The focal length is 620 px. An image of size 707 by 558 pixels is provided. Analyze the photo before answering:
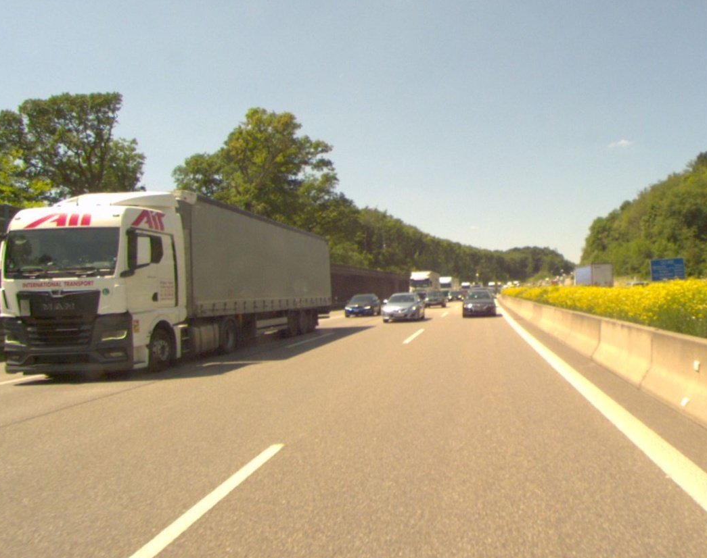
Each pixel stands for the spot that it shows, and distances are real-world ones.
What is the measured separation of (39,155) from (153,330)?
6913 cm

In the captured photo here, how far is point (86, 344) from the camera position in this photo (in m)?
12.8

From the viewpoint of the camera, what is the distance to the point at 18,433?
8865 mm

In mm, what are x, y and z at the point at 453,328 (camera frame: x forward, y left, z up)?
(24156, -4204, -1999)

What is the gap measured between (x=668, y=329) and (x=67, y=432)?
320 inches

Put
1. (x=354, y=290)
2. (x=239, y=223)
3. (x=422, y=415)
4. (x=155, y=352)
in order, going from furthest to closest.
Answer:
(x=354, y=290), (x=239, y=223), (x=155, y=352), (x=422, y=415)

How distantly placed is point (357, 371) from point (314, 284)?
12.8 meters

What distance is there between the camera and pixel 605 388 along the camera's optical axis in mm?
9003

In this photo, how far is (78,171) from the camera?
75.1 m

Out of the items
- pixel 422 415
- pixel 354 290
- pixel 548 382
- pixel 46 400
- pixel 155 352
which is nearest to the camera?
pixel 422 415

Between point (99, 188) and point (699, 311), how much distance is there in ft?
244

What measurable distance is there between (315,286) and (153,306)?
1245 centimetres

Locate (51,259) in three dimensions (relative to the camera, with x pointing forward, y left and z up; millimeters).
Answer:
(14271, 5999, 366)

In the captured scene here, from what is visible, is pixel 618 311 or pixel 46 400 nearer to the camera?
pixel 618 311

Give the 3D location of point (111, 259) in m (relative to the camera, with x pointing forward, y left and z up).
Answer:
(14.98, 5.10, 0.39)

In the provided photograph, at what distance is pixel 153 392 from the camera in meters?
11.7

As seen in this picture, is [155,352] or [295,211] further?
[295,211]

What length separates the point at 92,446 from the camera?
7748 millimetres

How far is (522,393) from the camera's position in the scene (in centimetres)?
905

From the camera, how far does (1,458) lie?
751cm

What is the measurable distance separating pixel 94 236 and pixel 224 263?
443cm

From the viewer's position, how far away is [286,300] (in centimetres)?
2196

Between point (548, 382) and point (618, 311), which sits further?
point (618, 311)
